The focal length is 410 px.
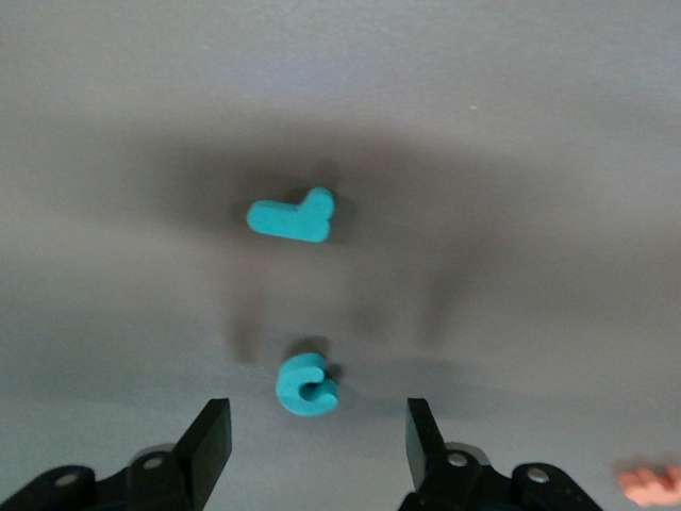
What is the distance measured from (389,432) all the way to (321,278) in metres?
0.081

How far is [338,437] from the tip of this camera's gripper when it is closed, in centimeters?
2.2

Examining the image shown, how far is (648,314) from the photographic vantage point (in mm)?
157

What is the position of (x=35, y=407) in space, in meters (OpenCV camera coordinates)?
(-0.124, 0.059, 0.165)

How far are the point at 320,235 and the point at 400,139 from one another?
38 millimetres

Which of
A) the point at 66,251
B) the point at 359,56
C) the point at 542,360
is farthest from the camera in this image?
the point at 542,360

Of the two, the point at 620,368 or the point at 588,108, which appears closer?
the point at 588,108

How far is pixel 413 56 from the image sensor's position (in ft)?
0.378

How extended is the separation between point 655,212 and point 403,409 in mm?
118

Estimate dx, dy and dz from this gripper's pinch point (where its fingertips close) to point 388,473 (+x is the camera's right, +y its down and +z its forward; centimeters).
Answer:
(3.1, 3.7, 2.6)

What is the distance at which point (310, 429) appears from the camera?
0.176 metres

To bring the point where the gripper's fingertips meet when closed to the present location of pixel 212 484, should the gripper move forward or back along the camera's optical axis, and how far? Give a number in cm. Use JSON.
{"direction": "back", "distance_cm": 2.9}

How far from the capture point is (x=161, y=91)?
117mm

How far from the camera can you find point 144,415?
0.554 feet

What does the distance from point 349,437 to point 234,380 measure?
0.186 ft

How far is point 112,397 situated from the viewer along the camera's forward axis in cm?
16.4

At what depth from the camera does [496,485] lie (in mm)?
107

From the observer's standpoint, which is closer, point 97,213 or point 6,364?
point 97,213

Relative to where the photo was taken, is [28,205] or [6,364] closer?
[28,205]

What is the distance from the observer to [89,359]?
156 millimetres

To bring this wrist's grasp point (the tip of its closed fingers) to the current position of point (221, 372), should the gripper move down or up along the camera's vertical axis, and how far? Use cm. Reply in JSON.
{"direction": "up", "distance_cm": 1.9}

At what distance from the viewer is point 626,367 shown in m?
0.168

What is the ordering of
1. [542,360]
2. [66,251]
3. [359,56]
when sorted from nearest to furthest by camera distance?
[359,56] → [66,251] → [542,360]

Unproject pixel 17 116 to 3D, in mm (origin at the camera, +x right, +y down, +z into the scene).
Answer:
(-94, -41, 118)

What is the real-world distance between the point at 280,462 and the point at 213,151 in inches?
5.42

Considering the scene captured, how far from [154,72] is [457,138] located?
0.293 feet

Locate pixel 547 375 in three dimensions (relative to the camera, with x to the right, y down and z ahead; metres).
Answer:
(0.083, 0.047, 0.168)
